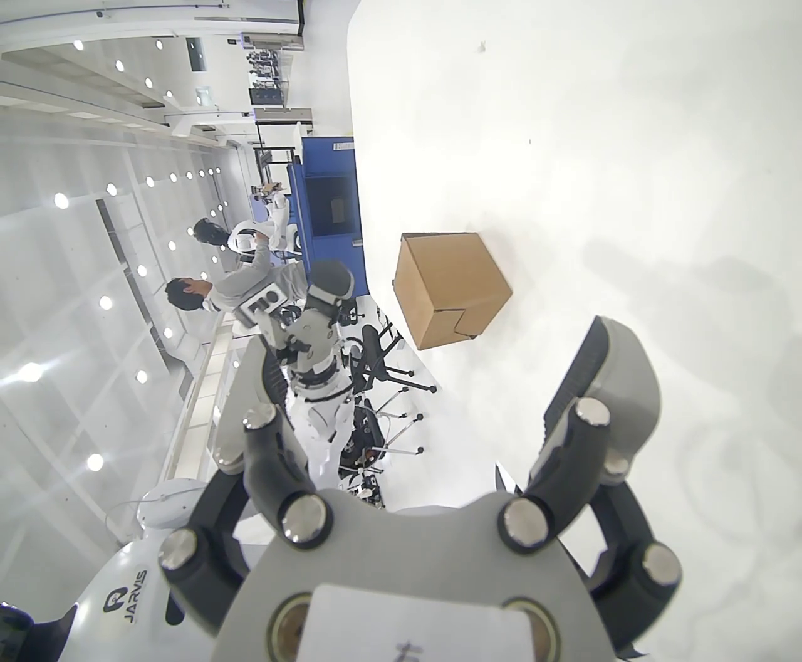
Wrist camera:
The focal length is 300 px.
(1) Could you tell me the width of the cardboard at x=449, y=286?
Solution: 4.0 inches
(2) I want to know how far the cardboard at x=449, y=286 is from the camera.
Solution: 10.6 inches
